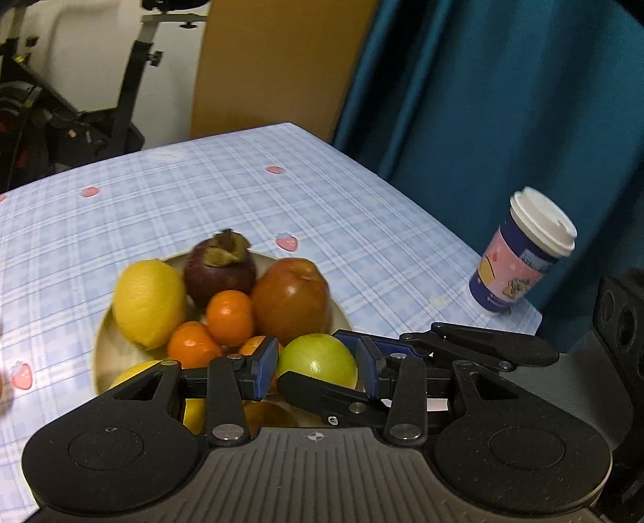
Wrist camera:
- what is distance of the spot at x=362, y=110 to the camera
In metres, please.
- 0.56 m
- what is distance of the spot at x=324, y=383 to the camera
In metres, please.
- 0.12 m
- what is distance of the spot at x=378, y=252 to the camera
In metres, please.
- 0.34 m
- what is distance of the spot at x=117, y=199 to the camera
In metres, please.
- 0.29 m
